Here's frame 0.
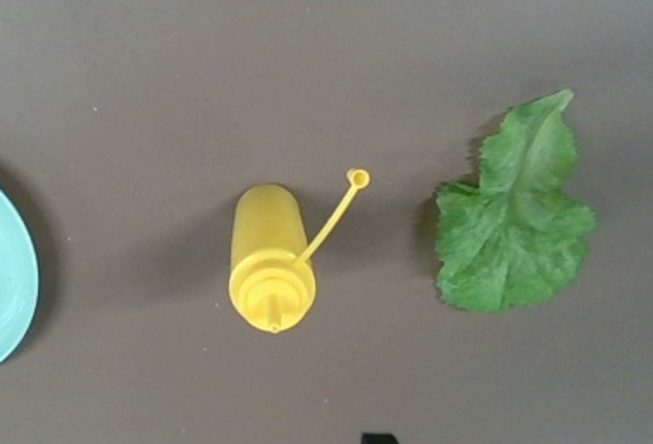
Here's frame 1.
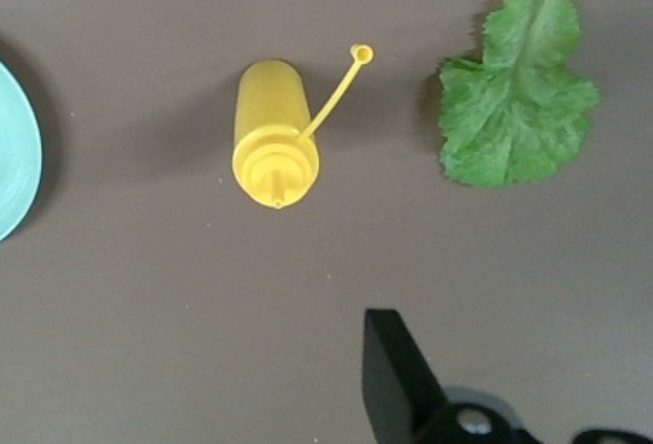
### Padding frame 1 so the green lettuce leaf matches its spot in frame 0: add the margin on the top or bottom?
top

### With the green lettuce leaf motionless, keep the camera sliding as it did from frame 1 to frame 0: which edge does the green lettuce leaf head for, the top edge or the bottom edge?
the bottom edge

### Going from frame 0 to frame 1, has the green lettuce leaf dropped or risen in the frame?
risen

